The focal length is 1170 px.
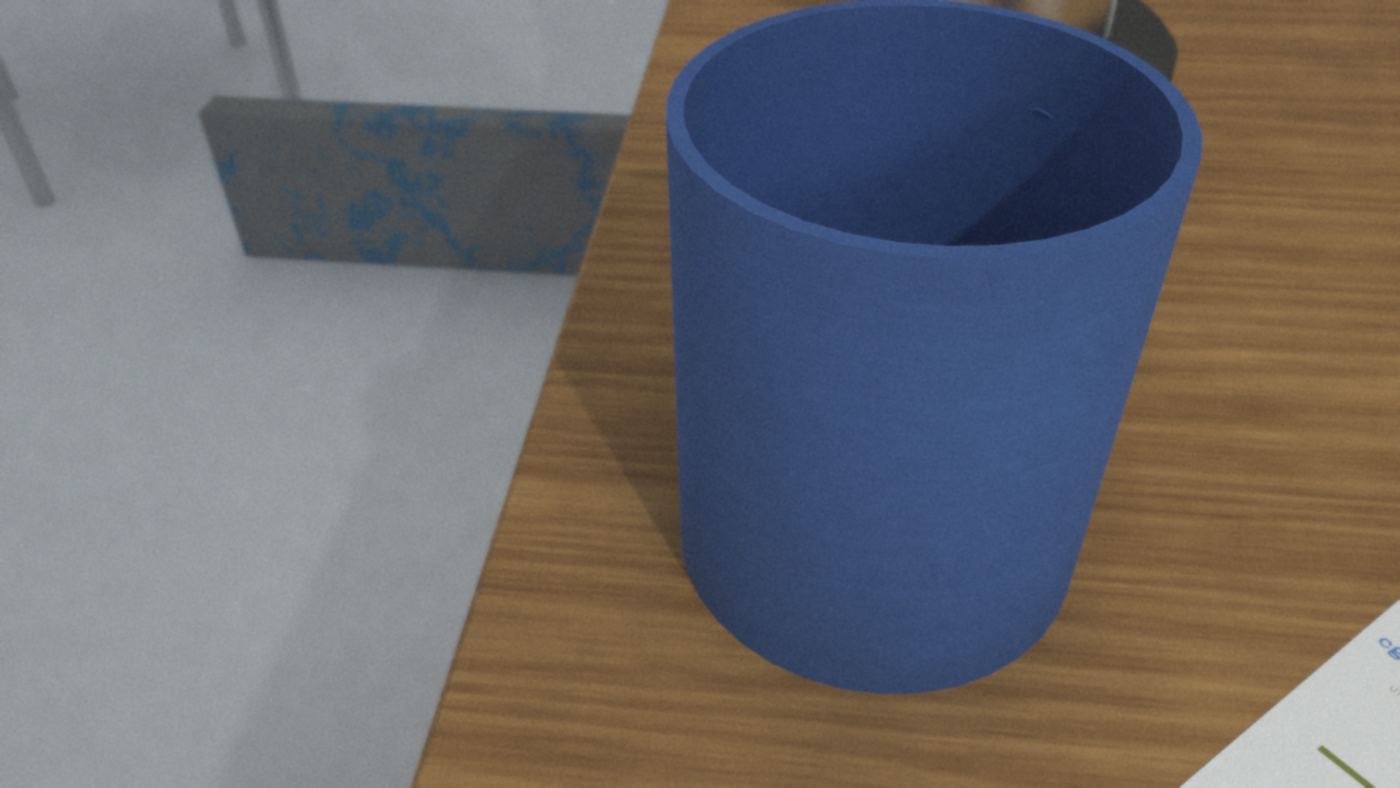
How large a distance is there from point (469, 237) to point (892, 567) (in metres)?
1.38

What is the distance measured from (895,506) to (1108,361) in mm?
42

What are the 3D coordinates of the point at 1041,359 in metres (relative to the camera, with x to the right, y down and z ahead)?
(0.052, -0.005, 0.178)

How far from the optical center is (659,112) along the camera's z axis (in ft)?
1.35

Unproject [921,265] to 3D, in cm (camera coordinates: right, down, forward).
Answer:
(3.1, -1.8, 16.5)

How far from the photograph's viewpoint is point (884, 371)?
0.18 m

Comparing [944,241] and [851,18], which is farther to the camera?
[944,241]

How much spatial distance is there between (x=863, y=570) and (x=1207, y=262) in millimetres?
191

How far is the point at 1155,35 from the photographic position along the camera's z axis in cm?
37.4

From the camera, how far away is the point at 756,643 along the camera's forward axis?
23.9cm

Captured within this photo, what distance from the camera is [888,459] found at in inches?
7.50

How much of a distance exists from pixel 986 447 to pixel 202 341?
1.44 m

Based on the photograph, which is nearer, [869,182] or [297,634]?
[869,182]

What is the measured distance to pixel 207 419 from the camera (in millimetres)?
1355

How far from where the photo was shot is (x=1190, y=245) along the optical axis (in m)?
0.35

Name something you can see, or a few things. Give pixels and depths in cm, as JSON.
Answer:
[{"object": "mug", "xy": [901, 371], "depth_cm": 17.8}]

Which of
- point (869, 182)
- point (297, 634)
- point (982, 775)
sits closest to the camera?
point (982, 775)

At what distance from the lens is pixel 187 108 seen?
1.92m
